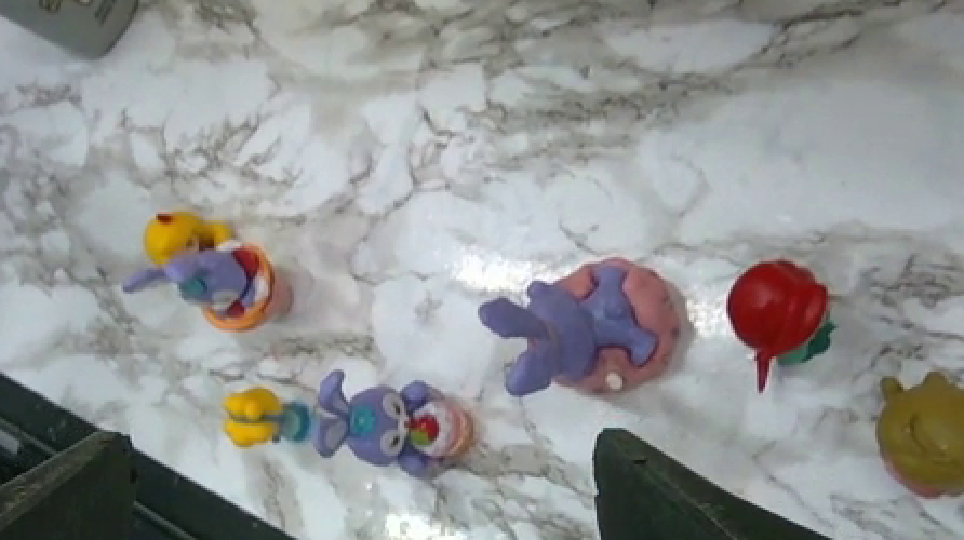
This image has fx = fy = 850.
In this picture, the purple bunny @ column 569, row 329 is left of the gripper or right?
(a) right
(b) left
(a)

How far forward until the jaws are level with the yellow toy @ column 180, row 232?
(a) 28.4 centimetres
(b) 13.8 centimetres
(a)

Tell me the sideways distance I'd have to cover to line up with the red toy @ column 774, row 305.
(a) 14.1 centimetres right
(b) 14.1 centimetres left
(a)

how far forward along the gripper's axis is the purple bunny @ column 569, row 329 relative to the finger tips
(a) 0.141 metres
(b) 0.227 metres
(a)

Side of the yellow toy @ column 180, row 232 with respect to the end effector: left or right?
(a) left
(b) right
(a)

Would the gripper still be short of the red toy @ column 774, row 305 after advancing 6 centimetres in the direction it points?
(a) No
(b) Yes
(b)

